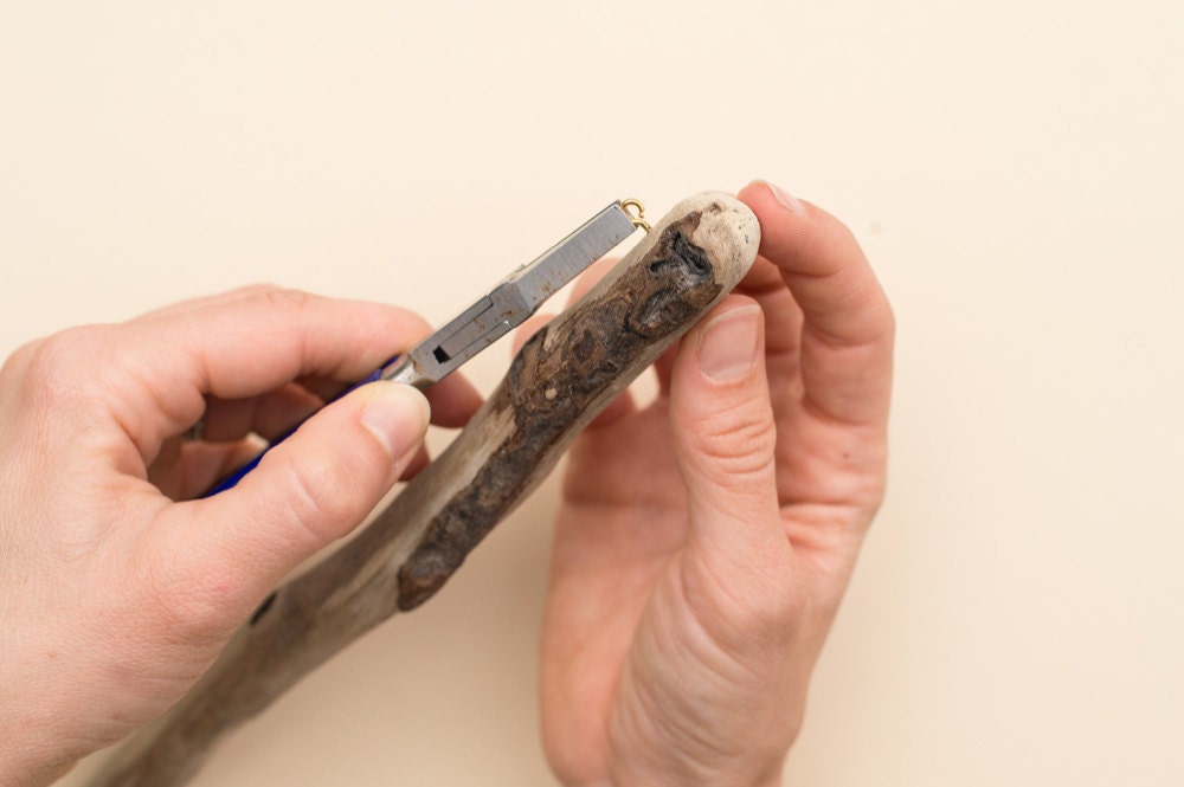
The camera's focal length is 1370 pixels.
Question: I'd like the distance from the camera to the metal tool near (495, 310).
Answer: The depth is 301 mm.

